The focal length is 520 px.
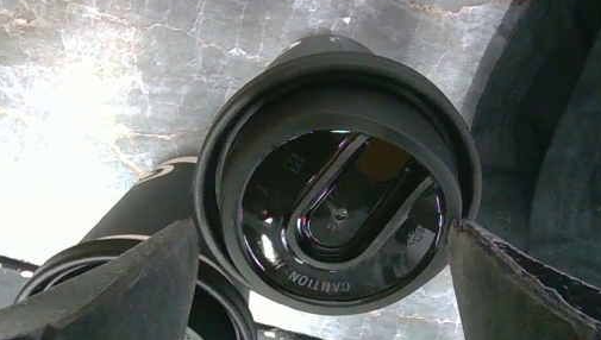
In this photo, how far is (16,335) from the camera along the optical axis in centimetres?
6.9

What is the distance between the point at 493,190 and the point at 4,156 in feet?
0.832

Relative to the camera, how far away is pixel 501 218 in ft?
0.790

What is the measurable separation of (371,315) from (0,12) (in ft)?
0.852

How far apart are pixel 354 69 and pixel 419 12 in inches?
4.60

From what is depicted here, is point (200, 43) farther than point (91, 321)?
Yes

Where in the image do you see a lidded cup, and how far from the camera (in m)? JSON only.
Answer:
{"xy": [337, 195], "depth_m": 0.149}

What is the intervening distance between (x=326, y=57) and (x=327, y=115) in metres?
0.019

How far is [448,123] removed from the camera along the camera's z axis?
0.147 meters

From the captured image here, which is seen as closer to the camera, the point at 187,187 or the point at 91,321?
the point at 91,321

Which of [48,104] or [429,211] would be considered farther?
[48,104]

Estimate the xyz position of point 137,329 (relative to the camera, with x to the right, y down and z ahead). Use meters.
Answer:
(-0.032, 0.031, 0.102)

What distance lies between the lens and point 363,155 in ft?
0.473

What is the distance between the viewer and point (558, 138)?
0.721 ft

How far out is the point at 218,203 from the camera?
0.498 ft

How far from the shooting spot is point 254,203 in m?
0.149

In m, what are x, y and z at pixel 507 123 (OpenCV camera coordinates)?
(0.100, -0.023, 0.242)

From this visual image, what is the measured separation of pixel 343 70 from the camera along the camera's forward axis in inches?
5.58
